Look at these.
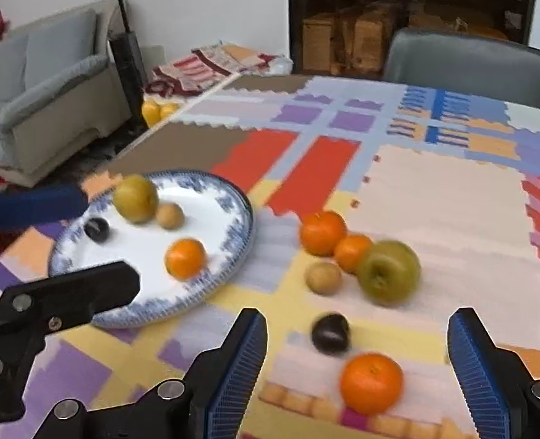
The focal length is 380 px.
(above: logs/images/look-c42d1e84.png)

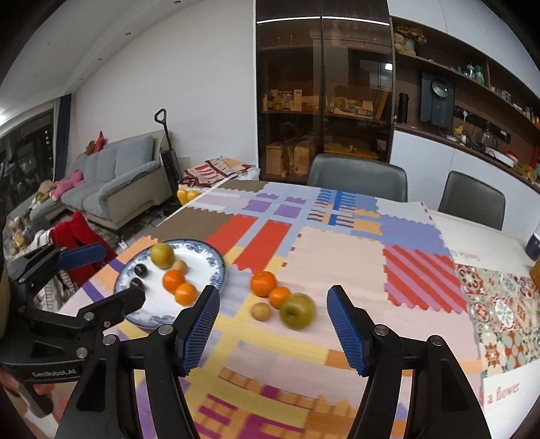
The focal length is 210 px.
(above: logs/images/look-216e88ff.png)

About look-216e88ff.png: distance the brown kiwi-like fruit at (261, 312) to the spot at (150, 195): 2.07 metres
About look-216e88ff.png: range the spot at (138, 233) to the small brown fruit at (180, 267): 1.86 metres
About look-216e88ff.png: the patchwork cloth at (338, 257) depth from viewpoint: 0.39 metres
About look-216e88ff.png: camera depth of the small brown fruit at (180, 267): 0.34 metres
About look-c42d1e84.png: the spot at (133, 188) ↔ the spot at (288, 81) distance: 0.45 metres
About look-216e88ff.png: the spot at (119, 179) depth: 1.42 metres
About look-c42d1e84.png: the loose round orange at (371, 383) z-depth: 0.20 metres
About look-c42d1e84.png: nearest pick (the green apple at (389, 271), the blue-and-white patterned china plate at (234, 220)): the green apple
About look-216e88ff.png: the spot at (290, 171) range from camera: 1.44 metres
